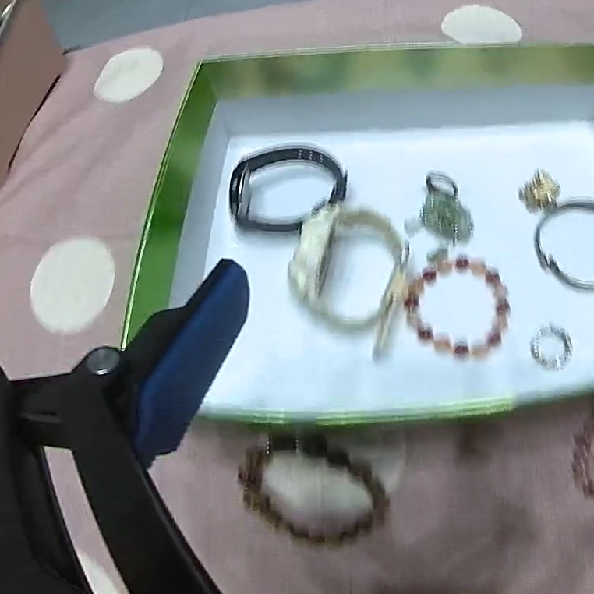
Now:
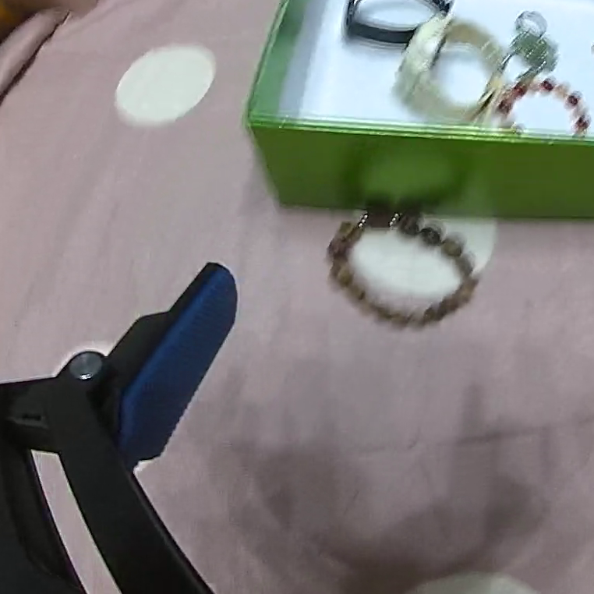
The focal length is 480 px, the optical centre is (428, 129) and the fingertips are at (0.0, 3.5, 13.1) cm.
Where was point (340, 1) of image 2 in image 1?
[226, 184]
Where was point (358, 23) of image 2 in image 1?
[244, 217]
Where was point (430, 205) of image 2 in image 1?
[333, 431]
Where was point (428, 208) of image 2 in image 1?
[331, 432]
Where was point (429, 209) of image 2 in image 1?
[333, 432]
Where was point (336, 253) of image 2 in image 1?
[247, 481]
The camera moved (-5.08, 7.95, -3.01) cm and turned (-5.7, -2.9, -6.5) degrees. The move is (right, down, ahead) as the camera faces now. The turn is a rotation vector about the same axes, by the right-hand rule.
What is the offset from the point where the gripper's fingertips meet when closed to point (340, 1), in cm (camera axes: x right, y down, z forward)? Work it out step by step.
Same point in image 1: (226, 184)
Lens distortion: large, but it has little effect on this depth
With the camera's turn undone = (226, 184) rotated by (5.7, 2.9, 6.5) degrees = (253, 114)
Parallax in y = 114 - 1 = 113 px
Pixels from centre = 114 - 129 = -15 px
Depth = (focal length * move down - pixels from centre * move ahead) / parallax = (480 * 7.95 - (-15) * (-3.01)) / 113 = (3816 - 45.15) / 113 = 3770.85 / 113 = 33.4 cm
Right of the camera ~ -6.4 cm
Down from the camera ~ -9.2 cm
Offset = (right, down, depth) - fingertips = (-6.4, -9.2, 33.4) - (0.0, 3.5, 13.1) = (-6.4, -12.7, 20.3) cm
Between the fingers? no
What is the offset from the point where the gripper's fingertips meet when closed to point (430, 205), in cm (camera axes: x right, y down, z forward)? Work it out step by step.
Same point in image 1: (333, 431)
Lens distortion: too large to triangulate
Depth by eye ~ 22.9 cm
Right of the camera = (x - centre x) * depth / focal length = (430 - 428) * 22.9 / 480 = 0.1 cm
Down from the camera = (y - centre y) * depth / focal length = (205 - 129) * 22.9 / 480 = 3.6 cm
Offset = (right, down, depth) - fingertips = (0.1, 3.6, 22.9) - (0.0, 3.5, 13.1) = (0.1, 0.1, 9.8) cm
Between the fingers? no
